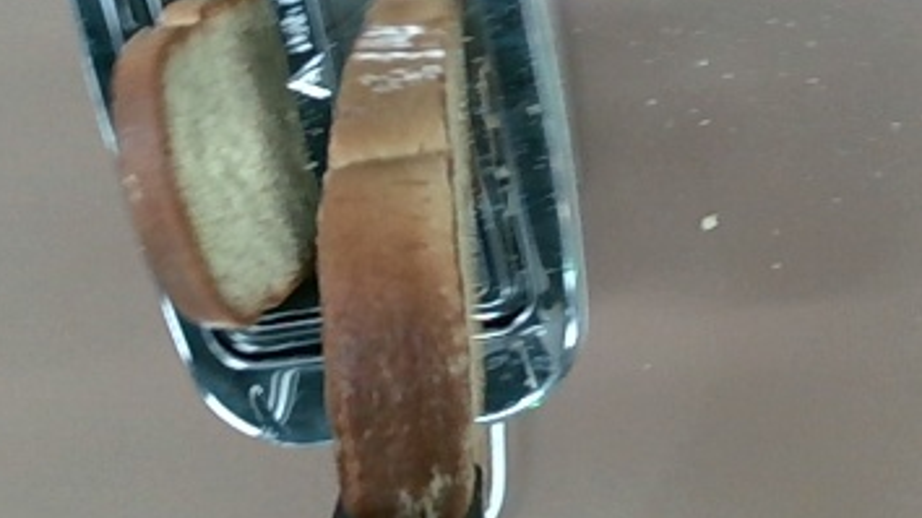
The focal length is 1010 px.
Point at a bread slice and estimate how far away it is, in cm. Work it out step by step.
Location: (214, 167)
Endpoints: (175, 0), (253, 321)
Apparent size = √((253 − 175)² + (321 − 0)²) = 330 px
Real size ≈ 10.8 cm
Depth = focal length × real size / apparent size = 1010 × 10.8 / 330 = 33.1 cm
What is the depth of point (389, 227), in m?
0.145
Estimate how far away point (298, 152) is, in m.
0.347
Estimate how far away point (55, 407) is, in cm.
59.4
